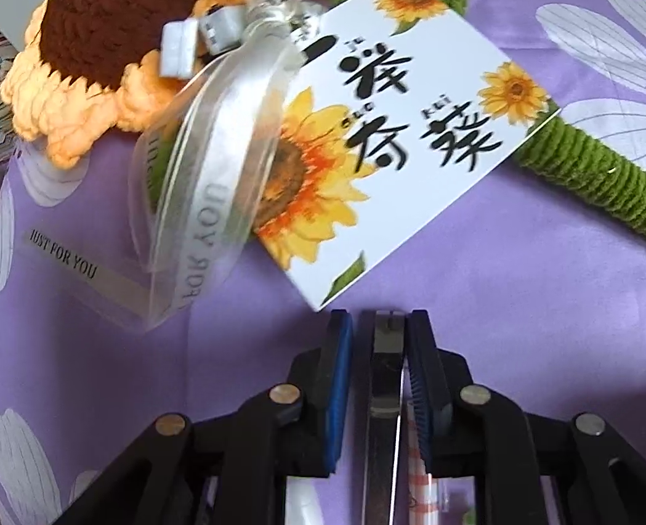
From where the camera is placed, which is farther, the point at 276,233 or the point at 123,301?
the point at 123,301

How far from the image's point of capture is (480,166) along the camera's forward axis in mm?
110

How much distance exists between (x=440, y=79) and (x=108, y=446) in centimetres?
20.1

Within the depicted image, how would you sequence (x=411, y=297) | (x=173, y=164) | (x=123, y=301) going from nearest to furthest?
1. (x=173, y=164)
2. (x=411, y=297)
3. (x=123, y=301)

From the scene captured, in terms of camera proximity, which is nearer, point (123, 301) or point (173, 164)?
point (173, 164)

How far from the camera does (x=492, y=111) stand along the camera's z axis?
0.359ft

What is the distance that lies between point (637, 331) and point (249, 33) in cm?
18.0

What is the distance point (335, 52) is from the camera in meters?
0.121

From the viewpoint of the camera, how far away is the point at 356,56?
0.394ft

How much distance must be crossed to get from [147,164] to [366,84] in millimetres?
83

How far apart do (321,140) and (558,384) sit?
119 mm

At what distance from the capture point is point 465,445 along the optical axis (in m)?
0.067

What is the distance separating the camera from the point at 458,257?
13.0cm

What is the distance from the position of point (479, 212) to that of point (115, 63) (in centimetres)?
17.2

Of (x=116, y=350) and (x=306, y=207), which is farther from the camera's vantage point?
(x=116, y=350)

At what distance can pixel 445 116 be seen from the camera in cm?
11.3

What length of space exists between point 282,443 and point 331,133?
0.092 metres

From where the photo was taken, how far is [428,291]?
129 mm

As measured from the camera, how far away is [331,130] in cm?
11.8

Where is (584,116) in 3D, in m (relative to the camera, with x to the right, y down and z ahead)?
(0.118, -0.066, 0.132)

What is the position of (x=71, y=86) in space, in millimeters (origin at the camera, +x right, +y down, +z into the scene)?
(-128, -80, 140)

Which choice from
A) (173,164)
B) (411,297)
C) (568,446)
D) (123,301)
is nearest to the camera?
(568,446)

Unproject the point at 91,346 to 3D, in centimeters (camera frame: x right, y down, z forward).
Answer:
(-10.8, 4.0, 14.8)
